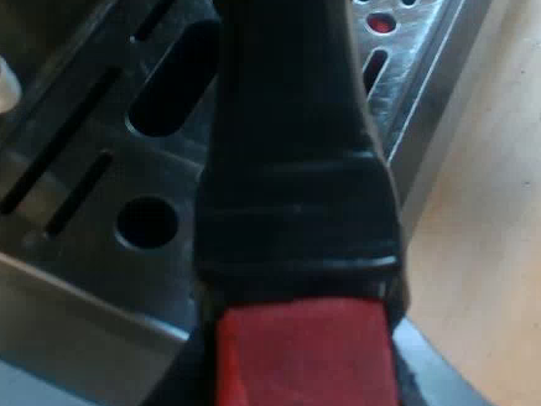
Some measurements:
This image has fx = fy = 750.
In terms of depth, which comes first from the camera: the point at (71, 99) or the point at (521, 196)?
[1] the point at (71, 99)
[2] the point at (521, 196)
[1] the point at (71, 99)

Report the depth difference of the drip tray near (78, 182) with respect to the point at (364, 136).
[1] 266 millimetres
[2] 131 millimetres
[2] 131 millimetres

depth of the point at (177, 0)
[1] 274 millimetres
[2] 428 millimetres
[1] 274 millimetres

